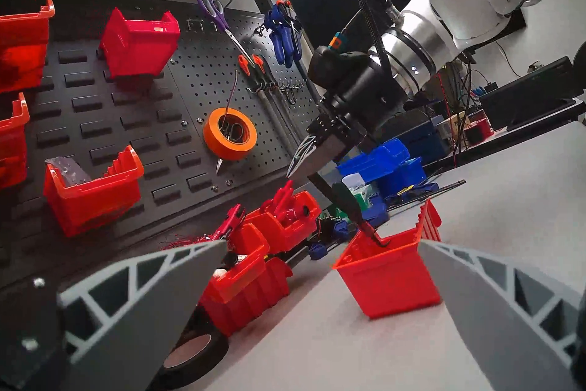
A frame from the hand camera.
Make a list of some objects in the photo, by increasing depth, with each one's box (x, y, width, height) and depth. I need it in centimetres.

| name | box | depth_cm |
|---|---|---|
| red plastic bin | [332, 200, 109, 119] | 29.7 |
| red plastic bin | [43, 145, 101, 92] | 30.7 |
| red plastic bin | [100, 7, 80, 71] | 46.7 |
| red plastic bin | [245, 191, 76, 63] | 46.7 |
| red plastic bin | [199, 257, 93, 79] | 51.1 |
| orange tape roll | [203, 107, 54, 54] | 61.2 |
| blue plastic bin | [337, 138, 72, 45] | 80.0 |
| blue plastic bin | [377, 157, 50, 41] | 83.2 |
| black monitor | [480, 56, 103, 74] | 87.0 |

